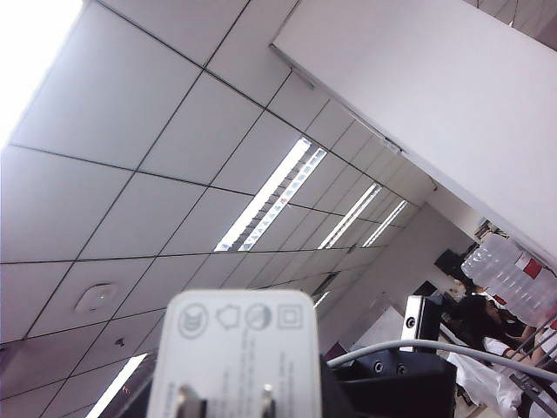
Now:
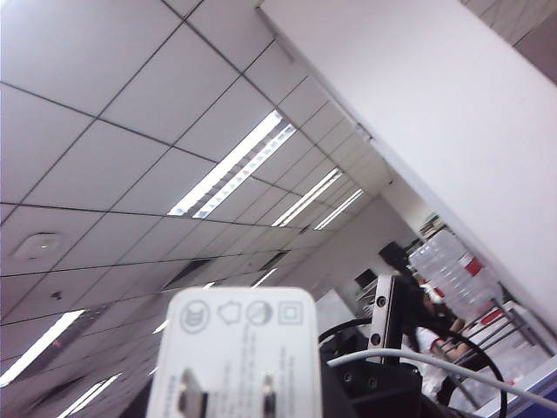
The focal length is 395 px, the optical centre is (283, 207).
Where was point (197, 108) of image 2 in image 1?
[227, 147]
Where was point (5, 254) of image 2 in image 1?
[68, 309]
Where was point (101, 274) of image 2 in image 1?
[158, 317]
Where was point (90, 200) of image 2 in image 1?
[140, 248]
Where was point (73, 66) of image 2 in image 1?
[108, 128]
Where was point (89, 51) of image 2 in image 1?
[120, 112]
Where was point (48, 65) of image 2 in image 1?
[86, 131]
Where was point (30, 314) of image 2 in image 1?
[97, 363]
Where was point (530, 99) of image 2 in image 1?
out of view
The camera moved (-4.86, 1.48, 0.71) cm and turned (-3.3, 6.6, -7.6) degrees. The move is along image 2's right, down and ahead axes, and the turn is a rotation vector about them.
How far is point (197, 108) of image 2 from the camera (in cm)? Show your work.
Same point in image 1: (227, 147)
Lens distortion: small
With the camera's turn undone = (227, 147) rotated by (3.3, -6.6, 7.6) degrees = (189, 112)
Disparity in x = 189 - 197 = -8 px, too small to triangulate
Estimated depth ≈ 227.2 cm
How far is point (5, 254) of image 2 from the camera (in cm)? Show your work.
Same point in image 1: (68, 309)
Lens distortion: small
With the camera's turn undone = (68, 309) rotated by (3.3, -6.6, 7.6) degrees = (-3, 258)
Disparity in x = -3 - 5 = -8 px, too small to triangulate
Estimated depth ≈ 222.4 cm
